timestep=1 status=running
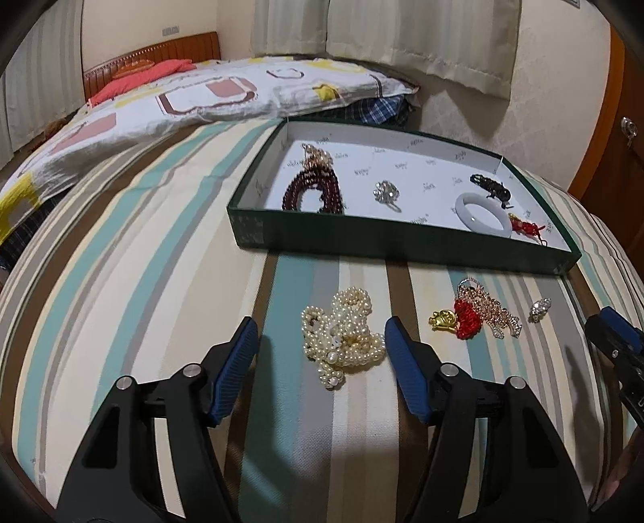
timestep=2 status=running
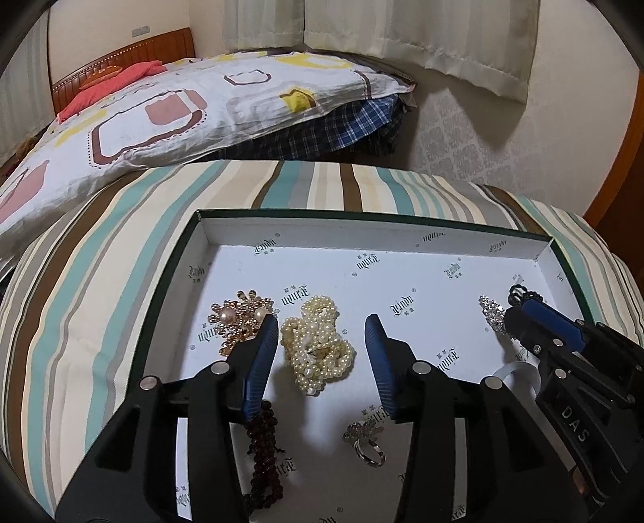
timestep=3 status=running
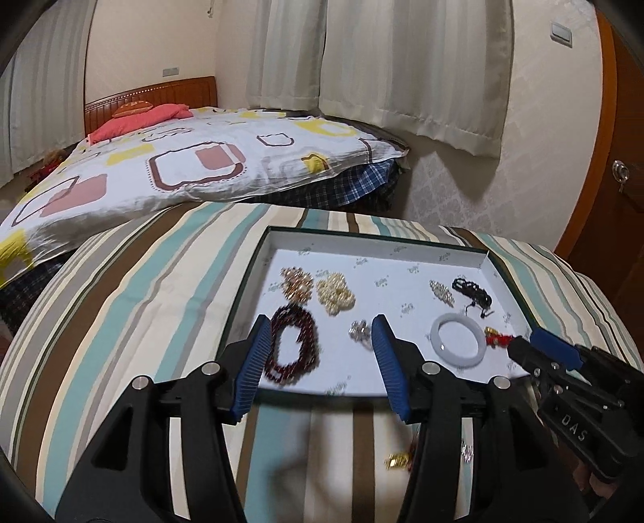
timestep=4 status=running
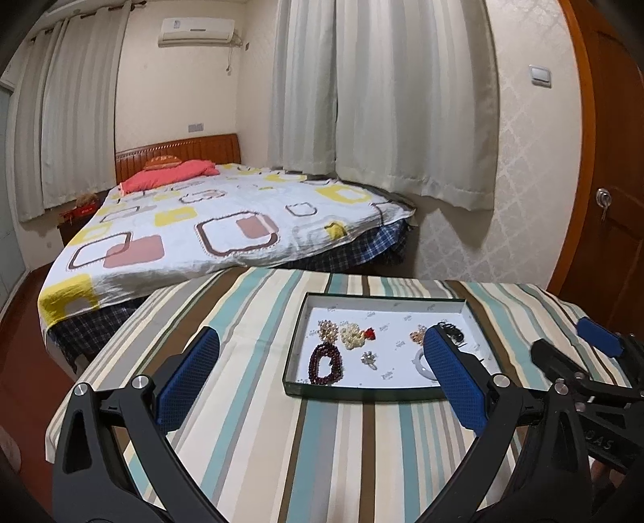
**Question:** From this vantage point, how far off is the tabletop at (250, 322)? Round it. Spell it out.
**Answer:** forty-three centimetres

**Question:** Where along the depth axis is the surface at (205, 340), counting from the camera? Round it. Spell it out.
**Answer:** ten centimetres

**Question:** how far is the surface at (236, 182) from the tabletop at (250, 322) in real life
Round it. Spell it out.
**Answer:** one hundred thirty centimetres

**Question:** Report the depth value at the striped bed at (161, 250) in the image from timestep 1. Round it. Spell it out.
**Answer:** seventeen centimetres

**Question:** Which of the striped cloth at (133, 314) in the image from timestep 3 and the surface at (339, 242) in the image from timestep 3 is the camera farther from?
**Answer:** the surface at (339, 242) in the image from timestep 3

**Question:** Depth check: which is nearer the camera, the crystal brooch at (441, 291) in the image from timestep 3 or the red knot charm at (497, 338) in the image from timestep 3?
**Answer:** the red knot charm

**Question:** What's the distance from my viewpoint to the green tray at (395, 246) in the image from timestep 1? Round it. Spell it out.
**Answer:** sixteen centimetres

